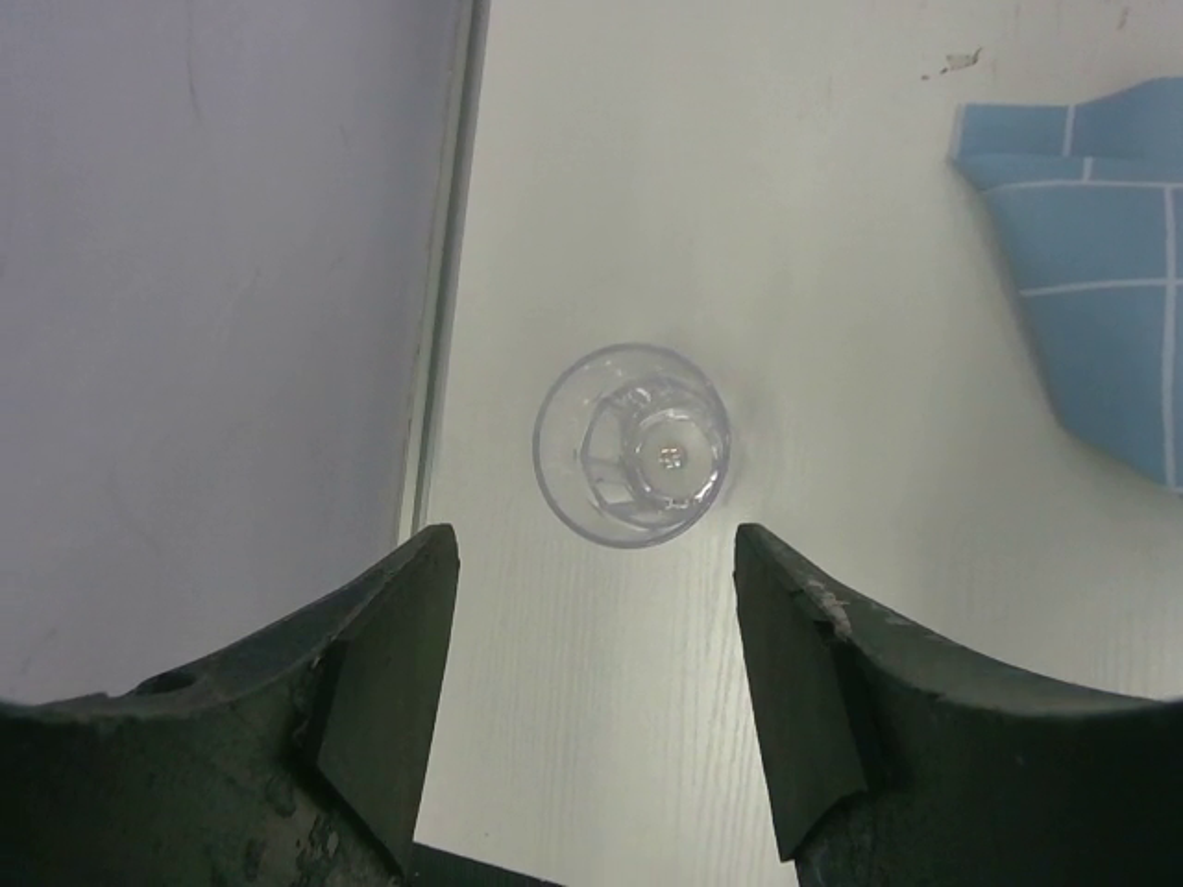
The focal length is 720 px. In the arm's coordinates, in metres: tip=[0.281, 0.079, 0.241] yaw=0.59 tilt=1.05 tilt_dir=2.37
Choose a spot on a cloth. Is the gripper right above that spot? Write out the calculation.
Cloth: pixel (1078, 183)
Spot straight below the gripper: (757, 537)
Offset right in the image ≈ 0.149 m
Offset up in the image ≈ 0.151 m
Image right, in the arm's axes = (cos(yaw), sin(yaw)) = (cos(0.59), sin(0.59)) = (0.831, 0.556)
Image up, in the arm's axes = (-sin(yaw), cos(yaw)) = (-0.556, 0.831)
Move = offset right × image right + offset up × image up = 0.149 × (0.831, 0.556) + 0.151 × (-0.556, 0.831) = (0.040, 0.208) m
Target = tip + move = (0.281, 0.079) + (0.040, 0.208) = (0.321, 0.287) m
Length of the move = √(0.040² + 0.208²) = 0.212 m
Lined up (within 0.02 m)? 0.212 ≥ 0.02, so no
